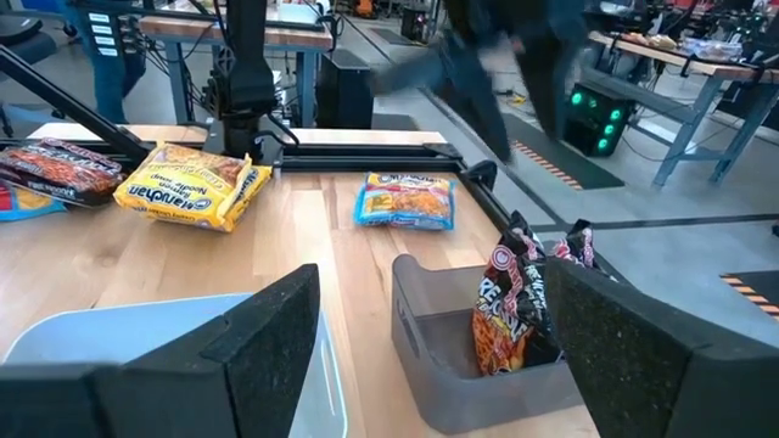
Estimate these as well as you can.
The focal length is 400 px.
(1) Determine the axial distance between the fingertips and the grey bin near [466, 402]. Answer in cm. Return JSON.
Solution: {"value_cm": 12.4}
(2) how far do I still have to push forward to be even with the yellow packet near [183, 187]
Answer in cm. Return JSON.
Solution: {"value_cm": 34.3}
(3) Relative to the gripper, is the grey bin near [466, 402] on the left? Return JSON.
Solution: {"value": false}
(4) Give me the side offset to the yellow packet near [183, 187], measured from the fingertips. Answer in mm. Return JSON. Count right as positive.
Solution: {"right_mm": -249}
